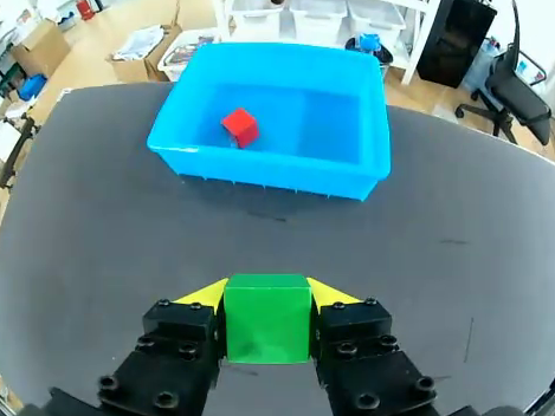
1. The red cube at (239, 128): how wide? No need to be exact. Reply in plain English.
For the red cube at (239, 128), the width is 3 centimetres.
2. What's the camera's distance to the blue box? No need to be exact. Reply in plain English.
By my estimate, the blue box is 19 centimetres from the camera.
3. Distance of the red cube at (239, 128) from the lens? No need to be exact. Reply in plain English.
From the viewpoint of this photo, the red cube at (239, 128) is 26 centimetres away.
